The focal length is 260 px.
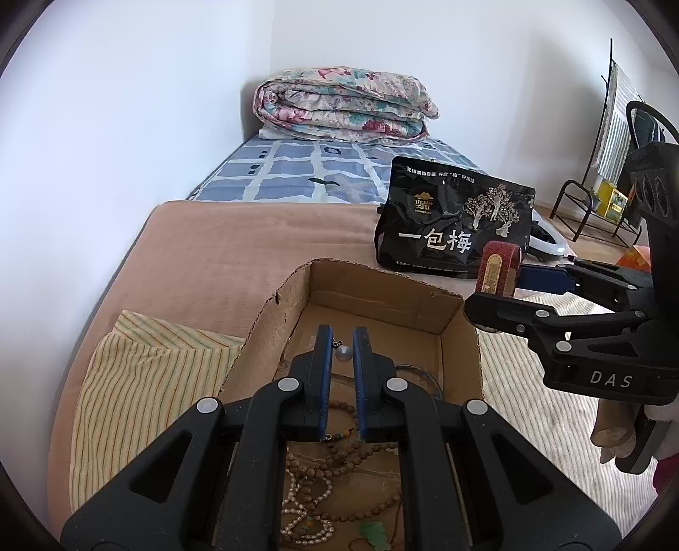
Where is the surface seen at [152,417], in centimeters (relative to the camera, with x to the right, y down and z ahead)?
(-16.5, 13.2, 15.6)

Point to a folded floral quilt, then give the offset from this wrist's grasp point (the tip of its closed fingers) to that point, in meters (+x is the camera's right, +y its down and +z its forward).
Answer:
(340, 106), offset (-0.001, -0.659, 0.750)

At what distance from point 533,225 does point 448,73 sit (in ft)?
4.027

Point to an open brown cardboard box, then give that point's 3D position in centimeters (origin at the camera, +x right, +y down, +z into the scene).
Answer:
(382,297), at (4.3, 3.1, 26.4)

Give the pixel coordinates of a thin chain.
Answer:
(343, 354)

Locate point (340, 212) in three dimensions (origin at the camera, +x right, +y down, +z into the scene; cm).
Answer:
(0.0, -9.6, 45.6)

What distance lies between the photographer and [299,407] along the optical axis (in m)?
0.070

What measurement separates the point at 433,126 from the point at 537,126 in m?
0.884

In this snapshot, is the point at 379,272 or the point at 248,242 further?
the point at 248,242

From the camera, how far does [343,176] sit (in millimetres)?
627

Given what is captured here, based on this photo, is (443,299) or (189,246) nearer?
(443,299)

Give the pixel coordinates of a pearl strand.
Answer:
(292, 487)

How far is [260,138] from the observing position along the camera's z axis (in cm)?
93.0

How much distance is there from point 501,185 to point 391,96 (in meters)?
0.763

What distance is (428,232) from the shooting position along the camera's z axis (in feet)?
1.079

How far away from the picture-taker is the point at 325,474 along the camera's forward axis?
5.88 inches

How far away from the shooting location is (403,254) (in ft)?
1.129

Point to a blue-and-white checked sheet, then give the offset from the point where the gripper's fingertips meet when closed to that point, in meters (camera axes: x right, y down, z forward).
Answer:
(297, 174), offset (-0.108, -0.270, 0.498)

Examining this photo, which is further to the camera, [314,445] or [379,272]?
[379,272]

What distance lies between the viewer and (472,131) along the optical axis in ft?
4.524

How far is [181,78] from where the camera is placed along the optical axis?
1.220ft

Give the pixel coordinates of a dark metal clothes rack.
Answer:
(587, 203)

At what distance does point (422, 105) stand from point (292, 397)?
43.10 inches
